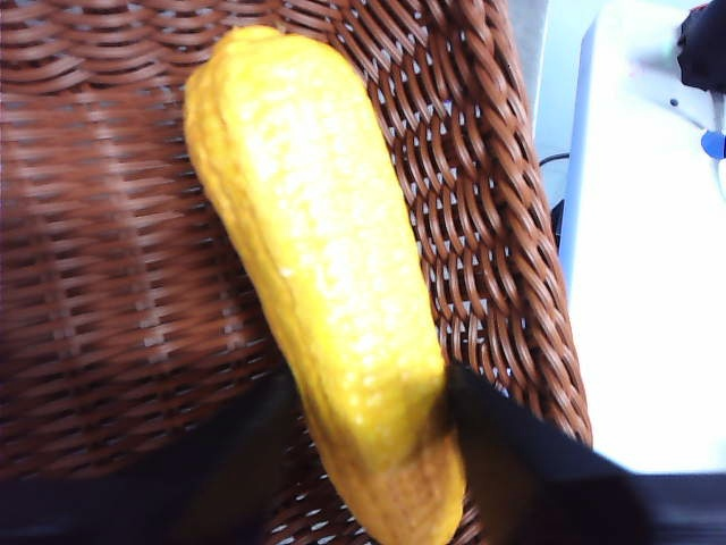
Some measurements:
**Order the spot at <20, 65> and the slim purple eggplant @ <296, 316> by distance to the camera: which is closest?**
Slim purple eggplant not visible.

